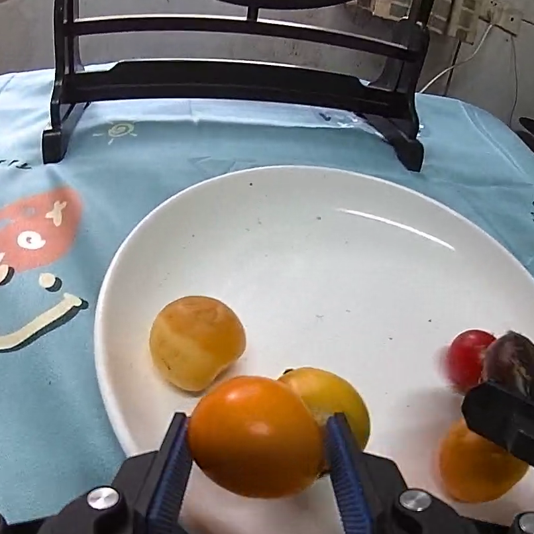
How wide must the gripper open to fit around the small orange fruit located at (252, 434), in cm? Approximately 3.6cm.
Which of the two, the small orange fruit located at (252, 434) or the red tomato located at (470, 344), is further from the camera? The red tomato.
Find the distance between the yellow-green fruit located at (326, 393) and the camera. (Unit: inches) Approximately 5.5in.
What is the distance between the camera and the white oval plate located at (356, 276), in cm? Approximately 24.0cm.
